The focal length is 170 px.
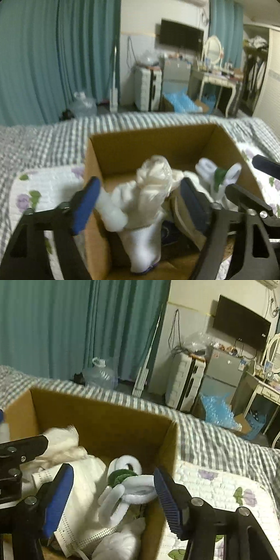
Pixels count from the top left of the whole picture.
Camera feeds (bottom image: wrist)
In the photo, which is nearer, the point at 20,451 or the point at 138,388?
the point at 20,451

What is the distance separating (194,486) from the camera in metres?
0.28

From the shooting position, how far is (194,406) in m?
1.74

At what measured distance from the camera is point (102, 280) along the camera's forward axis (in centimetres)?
153.5

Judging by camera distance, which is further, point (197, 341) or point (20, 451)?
point (197, 341)

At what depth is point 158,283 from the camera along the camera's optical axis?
1.54 metres

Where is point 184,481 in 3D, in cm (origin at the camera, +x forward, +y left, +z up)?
(28.6, -8.3, -10.9)

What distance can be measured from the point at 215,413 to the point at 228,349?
2.728ft

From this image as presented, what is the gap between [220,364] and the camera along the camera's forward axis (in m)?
1.52

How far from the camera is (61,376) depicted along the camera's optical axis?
1.72 m

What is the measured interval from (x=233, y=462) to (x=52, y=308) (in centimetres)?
166.1

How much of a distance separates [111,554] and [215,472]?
11.12 inches

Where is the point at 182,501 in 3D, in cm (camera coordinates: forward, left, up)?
(8.1, -2.3, -4.2)

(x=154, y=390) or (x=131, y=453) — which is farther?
(x=154, y=390)

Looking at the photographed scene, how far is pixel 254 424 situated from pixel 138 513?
1.98 m

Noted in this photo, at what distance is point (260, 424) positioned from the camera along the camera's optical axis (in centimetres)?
165.7

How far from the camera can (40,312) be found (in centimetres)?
102.3
